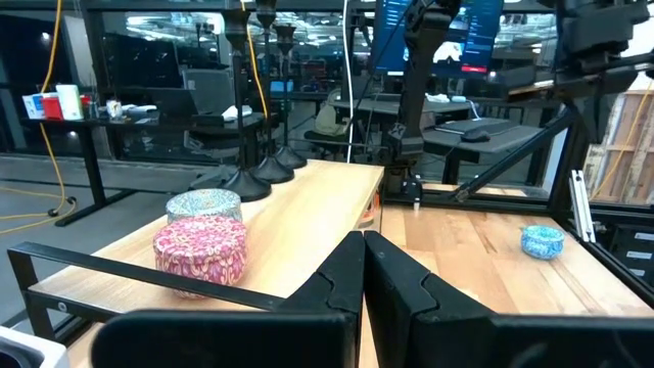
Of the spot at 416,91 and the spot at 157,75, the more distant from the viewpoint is the spot at 157,75.
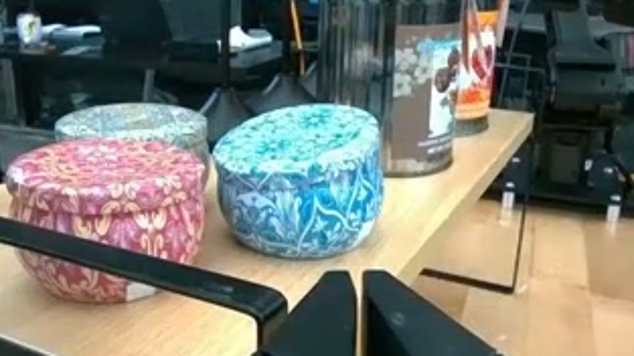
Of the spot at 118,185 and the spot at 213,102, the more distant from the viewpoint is the spot at 213,102.
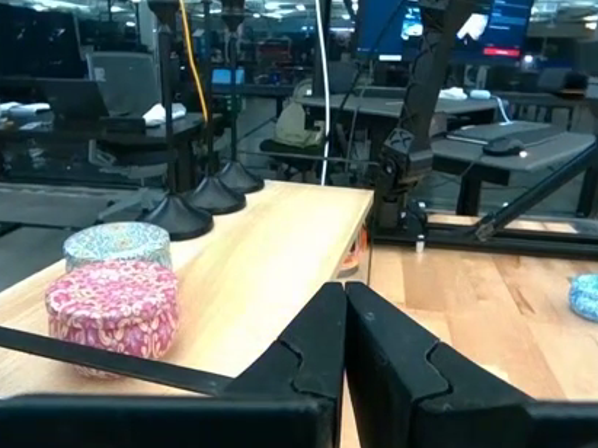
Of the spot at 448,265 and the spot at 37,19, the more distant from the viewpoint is the spot at 37,19.
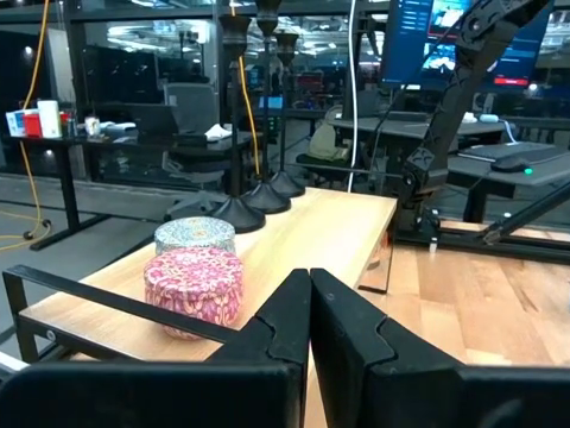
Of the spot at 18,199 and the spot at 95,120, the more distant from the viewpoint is the spot at 18,199.
